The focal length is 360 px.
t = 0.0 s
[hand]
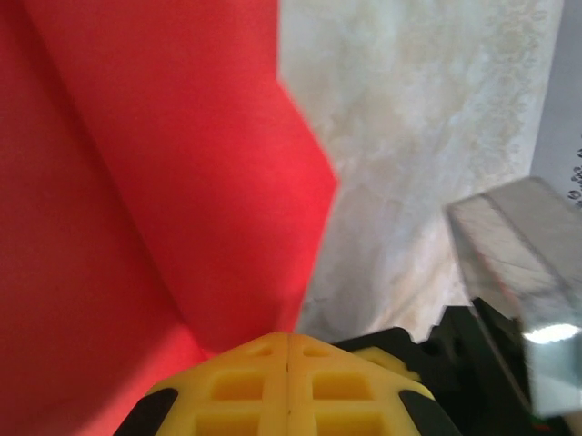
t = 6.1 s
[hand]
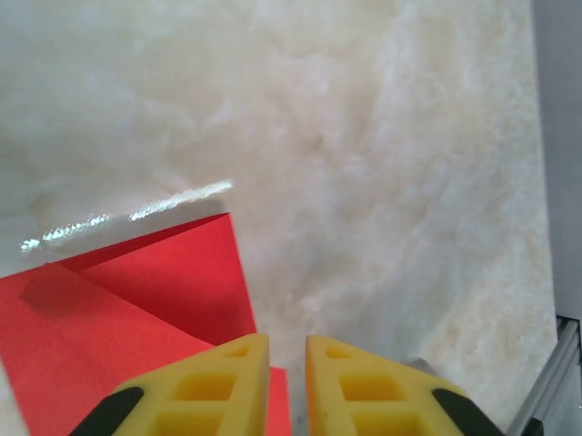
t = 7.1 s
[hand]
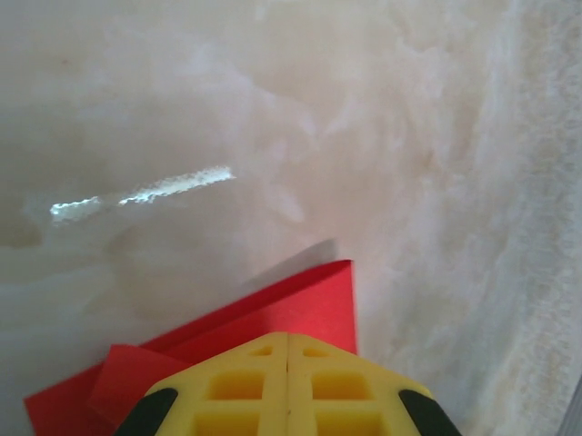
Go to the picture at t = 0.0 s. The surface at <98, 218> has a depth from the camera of 8 centimetres.
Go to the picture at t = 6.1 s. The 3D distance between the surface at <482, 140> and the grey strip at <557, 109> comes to 26 centimetres.
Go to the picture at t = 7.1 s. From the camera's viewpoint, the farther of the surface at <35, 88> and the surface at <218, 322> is the surface at <218, 322>.
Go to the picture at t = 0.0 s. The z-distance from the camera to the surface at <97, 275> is 8 centimetres.
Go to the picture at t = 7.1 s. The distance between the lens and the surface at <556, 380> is 38 centimetres.
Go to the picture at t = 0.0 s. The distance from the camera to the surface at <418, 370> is 11 centimetres.
